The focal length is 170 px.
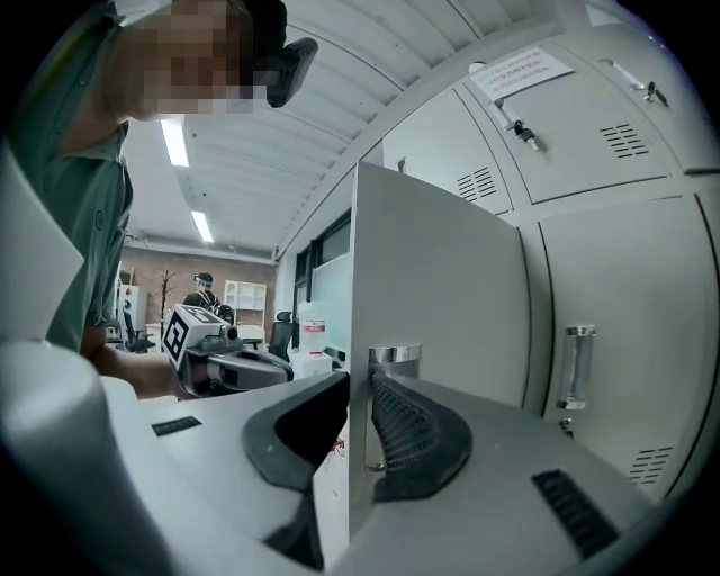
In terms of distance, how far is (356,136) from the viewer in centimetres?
130.6

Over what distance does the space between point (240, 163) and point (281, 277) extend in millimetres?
2550

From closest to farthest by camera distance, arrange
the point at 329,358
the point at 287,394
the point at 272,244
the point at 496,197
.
the point at 287,394, the point at 496,197, the point at 329,358, the point at 272,244

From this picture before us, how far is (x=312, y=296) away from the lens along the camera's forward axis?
286.4 cm

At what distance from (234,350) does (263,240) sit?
4112 millimetres

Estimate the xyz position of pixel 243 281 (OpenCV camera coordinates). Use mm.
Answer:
(-2862, -213, 3697)

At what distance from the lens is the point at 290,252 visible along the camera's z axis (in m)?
3.630

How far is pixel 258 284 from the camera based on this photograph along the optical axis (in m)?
3.872

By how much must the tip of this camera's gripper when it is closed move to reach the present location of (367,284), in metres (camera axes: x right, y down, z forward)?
(0.011, -0.057, 0.001)

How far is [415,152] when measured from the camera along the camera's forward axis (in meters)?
0.355

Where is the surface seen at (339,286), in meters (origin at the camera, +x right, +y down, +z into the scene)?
(-0.273, -0.053, 2.157)

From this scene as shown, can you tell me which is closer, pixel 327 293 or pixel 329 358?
pixel 329 358

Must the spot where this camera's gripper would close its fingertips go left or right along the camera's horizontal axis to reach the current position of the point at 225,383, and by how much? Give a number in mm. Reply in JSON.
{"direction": "left", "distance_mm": 149}

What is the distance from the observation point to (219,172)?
4.837 feet

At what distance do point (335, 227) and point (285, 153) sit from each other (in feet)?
3.998

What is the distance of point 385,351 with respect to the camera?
4.13 inches

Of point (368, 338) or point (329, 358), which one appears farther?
point (329, 358)

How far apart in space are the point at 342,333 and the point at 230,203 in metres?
2.615

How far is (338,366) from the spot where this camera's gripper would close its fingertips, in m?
2.714

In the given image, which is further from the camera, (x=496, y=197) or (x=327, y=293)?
(x=327, y=293)

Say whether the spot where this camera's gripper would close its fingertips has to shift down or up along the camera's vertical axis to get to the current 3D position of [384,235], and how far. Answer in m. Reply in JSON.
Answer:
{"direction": "up", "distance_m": 0.090}

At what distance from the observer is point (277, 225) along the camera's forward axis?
117.40 inches

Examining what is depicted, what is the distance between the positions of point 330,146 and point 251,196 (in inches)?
56.20

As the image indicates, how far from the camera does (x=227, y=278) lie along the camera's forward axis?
347.9 cm

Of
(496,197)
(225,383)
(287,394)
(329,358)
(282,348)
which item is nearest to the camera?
(287,394)

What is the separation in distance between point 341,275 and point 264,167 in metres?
1.614

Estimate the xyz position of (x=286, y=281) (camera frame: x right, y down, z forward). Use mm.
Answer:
(-1597, -187, 3495)
